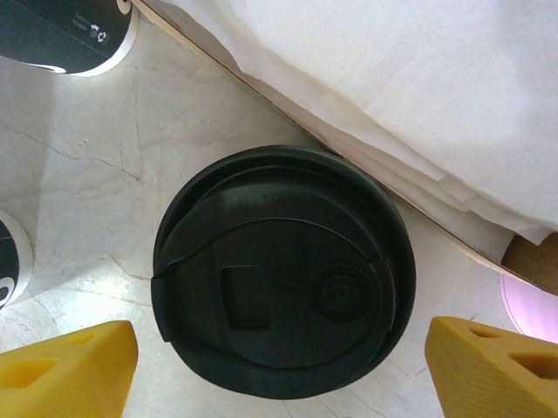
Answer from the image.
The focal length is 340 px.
- Give the up/down error between the gripper's forward axis and the lids at pixel (279, 370), measured in the wrist camera view. Tell me briefly.
- Target offset 21 mm down.
- Range to the lids at pixel (279, 370)? Answer in a sentence.
- I'd say 108 mm.
